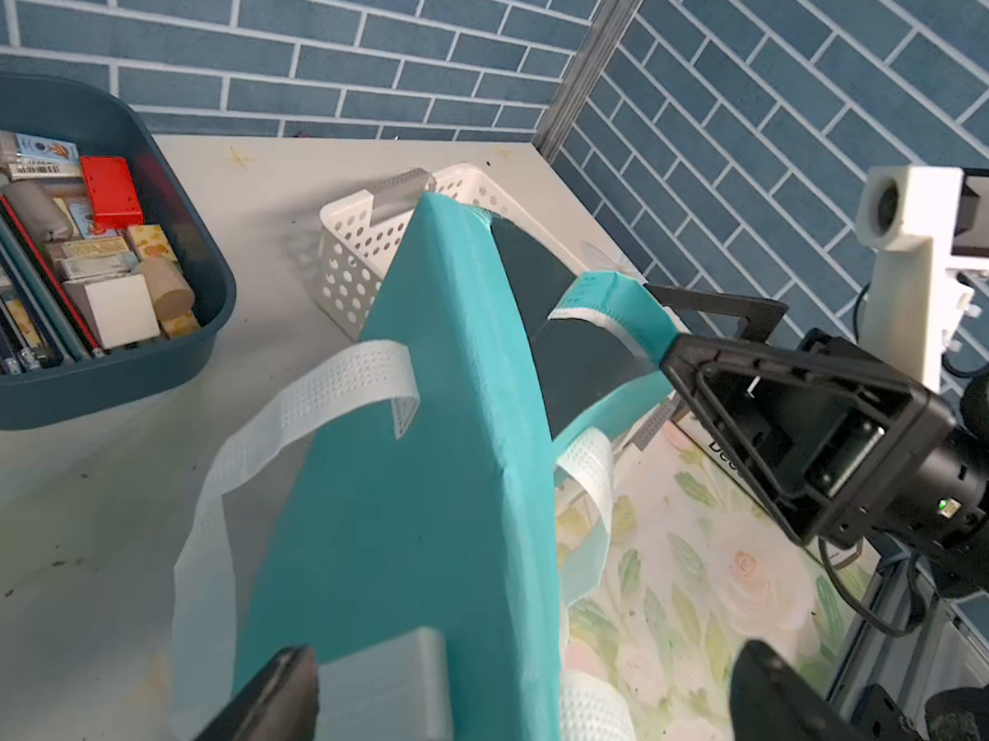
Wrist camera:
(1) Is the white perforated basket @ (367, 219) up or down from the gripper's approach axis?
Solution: Down.
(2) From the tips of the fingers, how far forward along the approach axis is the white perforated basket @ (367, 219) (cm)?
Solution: About 41.3 centimetres.
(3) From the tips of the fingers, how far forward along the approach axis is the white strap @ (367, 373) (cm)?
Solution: About 9.8 centimetres.
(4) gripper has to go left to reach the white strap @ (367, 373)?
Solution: Yes.
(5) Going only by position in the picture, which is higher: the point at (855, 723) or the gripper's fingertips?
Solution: The gripper's fingertips.
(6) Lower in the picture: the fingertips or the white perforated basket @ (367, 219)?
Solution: The fingertips.
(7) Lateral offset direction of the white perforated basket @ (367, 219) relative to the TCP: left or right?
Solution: Left.
